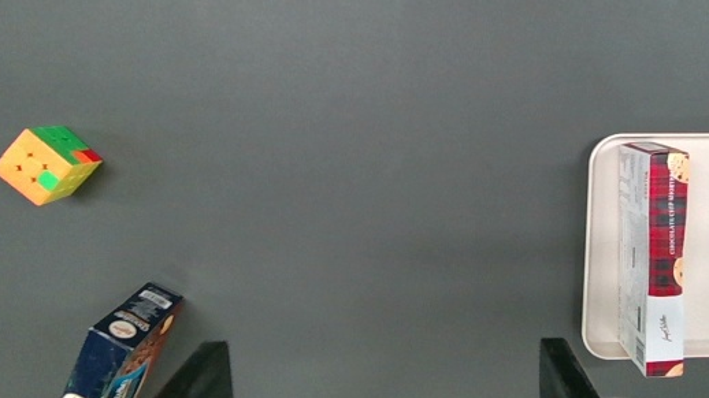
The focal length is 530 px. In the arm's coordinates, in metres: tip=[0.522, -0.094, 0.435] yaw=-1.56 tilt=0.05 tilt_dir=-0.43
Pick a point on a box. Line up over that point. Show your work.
Box: at (654, 170)
Spot straight below the gripper: (399, 170)
Gap right in the picture: about 0.248 m
Gap up in the picture: about 0.007 m
Picture right, in the arm's axes = (cos(yaw), sin(yaw)) = (cos(-1.56), sin(-1.56)) = (0.011, -1.000)
Picture up, in the arm's axes = (-sin(yaw), cos(yaw)) = (1.000, 0.011)
Move = gap right * picture right + gap up * picture up = 0.248 * (0.011, -1.000) + 0.007 * (1.000, 0.011) = (0.010, -0.248) m
New position = tip + move = (0.522, -0.094) + (0.010, -0.248) = (0.532, -0.342) m
Length of the move = sqrt(0.010^2 + (-0.248)^2) = 0.248 m
Lined up before moving (within 0.02 m)? 0.248 >= 0.02, so no
